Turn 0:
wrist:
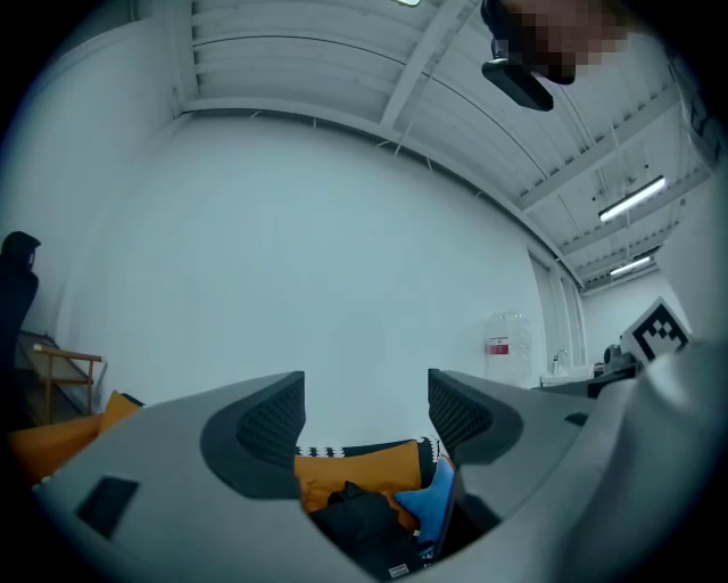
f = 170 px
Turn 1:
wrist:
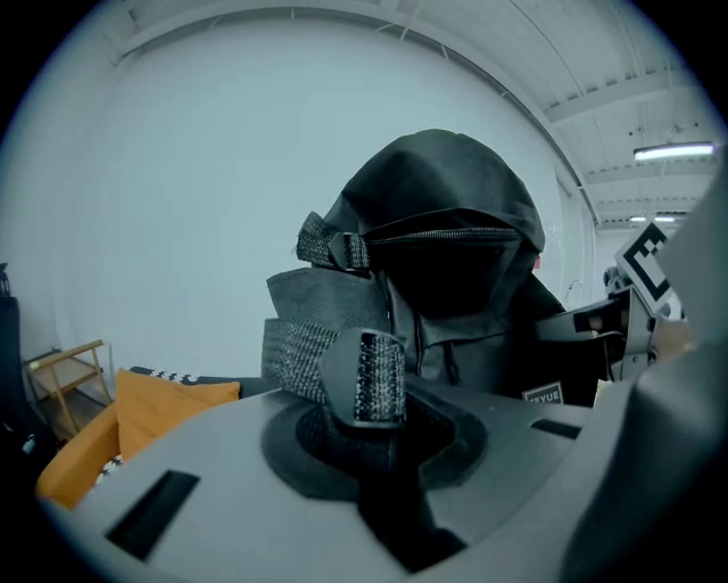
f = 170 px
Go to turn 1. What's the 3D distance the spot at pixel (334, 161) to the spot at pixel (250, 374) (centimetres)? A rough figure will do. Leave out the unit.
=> 81
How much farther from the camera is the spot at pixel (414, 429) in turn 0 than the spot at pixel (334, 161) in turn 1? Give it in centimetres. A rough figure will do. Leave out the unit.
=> 16
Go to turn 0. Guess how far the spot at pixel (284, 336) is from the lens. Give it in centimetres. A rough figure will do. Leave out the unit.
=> 63
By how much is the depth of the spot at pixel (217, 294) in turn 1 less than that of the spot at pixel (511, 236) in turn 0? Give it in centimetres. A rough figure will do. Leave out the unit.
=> 120
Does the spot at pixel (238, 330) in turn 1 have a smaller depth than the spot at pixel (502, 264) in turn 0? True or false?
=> True
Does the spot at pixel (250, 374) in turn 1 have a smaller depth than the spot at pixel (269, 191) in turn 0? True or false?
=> True
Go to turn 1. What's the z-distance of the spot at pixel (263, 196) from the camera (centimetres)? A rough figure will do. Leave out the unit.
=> 46
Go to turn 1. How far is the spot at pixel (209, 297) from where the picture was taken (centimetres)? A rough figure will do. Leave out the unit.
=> 44
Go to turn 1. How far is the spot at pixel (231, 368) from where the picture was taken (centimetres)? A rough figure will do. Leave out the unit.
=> 48
